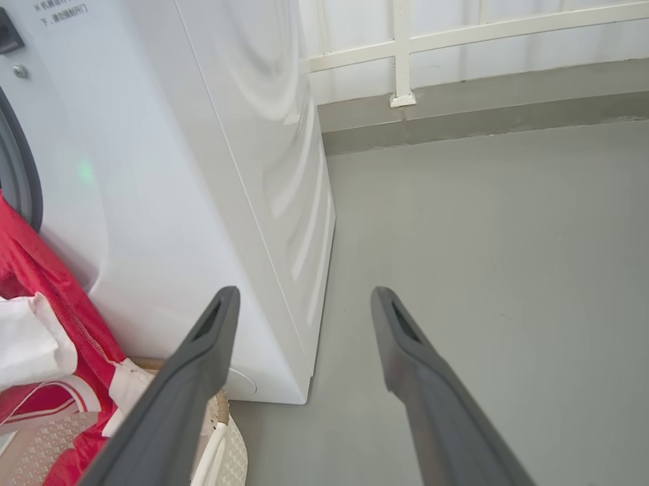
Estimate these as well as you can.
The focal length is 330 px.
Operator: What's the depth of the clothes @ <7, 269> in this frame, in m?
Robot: 0.284
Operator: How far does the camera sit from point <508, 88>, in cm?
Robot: 103.6
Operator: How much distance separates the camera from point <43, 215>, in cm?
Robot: 27.9
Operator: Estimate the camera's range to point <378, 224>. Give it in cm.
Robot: 74.8
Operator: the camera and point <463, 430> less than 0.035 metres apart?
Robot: No.
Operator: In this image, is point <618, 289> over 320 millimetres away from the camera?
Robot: Yes.
